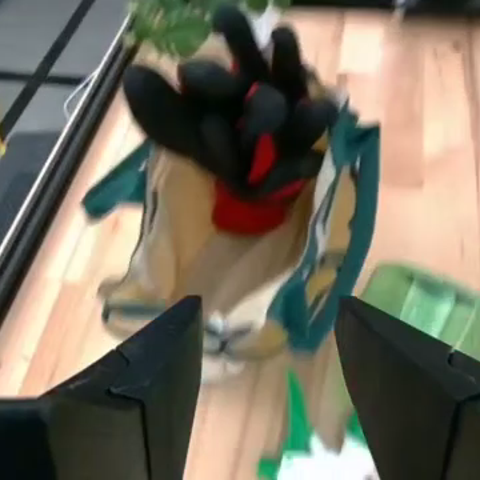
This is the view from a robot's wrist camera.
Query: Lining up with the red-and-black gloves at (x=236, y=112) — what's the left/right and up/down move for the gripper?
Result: left by 9 mm / up by 42 mm
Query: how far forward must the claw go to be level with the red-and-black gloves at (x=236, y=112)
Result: around 158 mm
